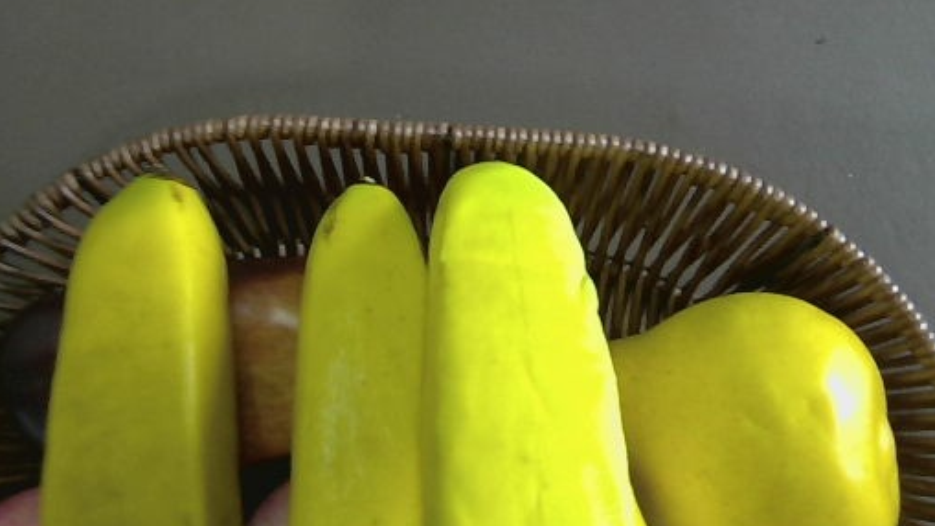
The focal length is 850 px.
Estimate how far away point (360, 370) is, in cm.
17.3
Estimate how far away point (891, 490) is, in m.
0.209
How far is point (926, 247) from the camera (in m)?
0.274
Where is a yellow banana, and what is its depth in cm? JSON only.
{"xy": [138, 503], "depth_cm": 17.8}
